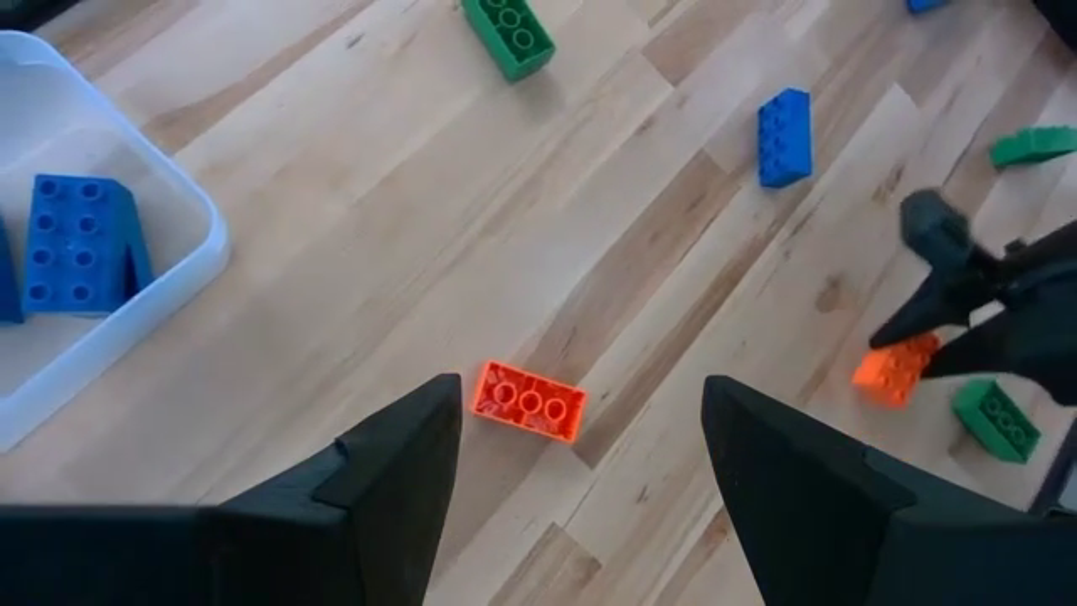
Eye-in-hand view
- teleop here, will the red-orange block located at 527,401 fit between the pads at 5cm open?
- Yes.
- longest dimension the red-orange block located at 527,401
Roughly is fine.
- About 7cm.
